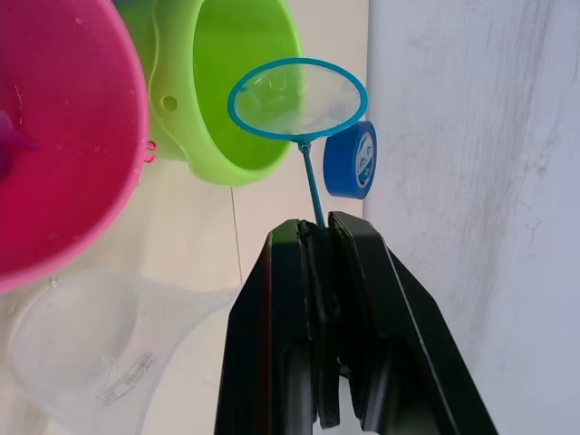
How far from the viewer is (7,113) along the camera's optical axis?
0.485ft

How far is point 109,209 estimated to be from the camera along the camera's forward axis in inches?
4.97

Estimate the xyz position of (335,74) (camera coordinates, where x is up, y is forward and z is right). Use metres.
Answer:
(0.076, 0.192, 0.025)

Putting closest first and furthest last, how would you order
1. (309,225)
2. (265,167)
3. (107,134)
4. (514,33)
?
1. (309,225)
2. (107,134)
3. (265,167)
4. (514,33)

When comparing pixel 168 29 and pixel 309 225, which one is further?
pixel 168 29

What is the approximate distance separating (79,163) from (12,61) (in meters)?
0.048

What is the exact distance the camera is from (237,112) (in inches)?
6.11

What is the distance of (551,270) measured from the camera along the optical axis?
0.565 m

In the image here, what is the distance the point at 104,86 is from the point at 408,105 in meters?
0.554

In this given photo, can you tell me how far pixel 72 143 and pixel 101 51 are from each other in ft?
0.138

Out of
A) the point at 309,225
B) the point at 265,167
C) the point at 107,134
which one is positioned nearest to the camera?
the point at 309,225

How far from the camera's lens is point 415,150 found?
616 mm

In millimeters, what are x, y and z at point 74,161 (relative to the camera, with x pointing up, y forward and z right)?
(22, 144, -88)

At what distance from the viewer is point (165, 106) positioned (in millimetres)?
155

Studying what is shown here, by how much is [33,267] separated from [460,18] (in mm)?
605

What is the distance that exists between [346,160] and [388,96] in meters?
0.213

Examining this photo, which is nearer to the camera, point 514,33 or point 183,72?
point 183,72

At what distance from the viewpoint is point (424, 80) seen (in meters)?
0.573

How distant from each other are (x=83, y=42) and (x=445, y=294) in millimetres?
696

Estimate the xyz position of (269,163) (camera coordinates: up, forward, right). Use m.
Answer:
(0.028, 0.191, -0.011)

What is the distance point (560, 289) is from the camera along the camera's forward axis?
1.859 ft

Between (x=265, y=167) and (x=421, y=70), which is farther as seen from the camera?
(x=421, y=70)

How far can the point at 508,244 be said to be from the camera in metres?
0.588
